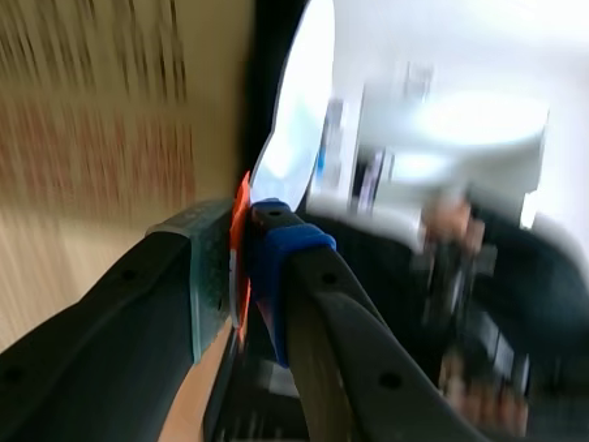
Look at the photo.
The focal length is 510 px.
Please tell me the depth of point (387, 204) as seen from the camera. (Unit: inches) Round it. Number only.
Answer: 114
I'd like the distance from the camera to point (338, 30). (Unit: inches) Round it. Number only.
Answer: 91
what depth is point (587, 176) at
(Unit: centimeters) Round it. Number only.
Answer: 235
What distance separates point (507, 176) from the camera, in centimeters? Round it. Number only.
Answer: 268
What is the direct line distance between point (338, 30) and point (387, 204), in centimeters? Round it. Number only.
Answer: 102
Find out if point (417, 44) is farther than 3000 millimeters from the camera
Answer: No
